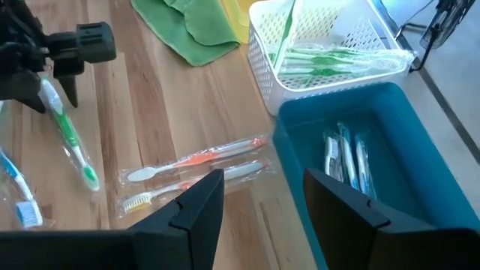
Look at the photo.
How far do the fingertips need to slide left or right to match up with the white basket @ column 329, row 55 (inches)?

right: 4.2

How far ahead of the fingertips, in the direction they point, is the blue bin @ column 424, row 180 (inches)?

7.3

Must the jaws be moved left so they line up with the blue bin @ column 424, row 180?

no

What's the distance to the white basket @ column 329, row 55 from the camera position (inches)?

13.2

